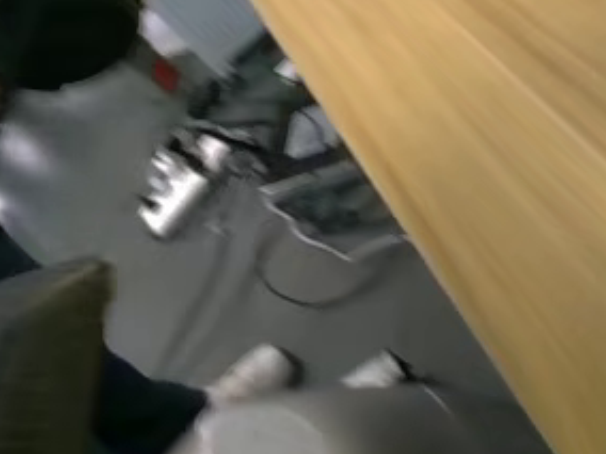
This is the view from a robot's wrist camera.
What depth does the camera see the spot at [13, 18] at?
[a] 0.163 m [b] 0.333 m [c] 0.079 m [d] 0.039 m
[b]
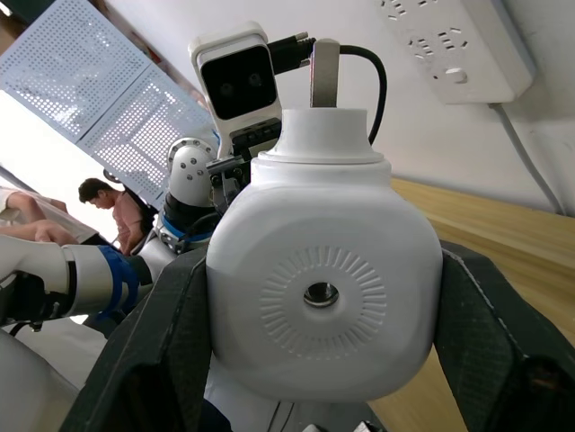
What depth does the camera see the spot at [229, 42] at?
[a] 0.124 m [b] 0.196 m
[b]
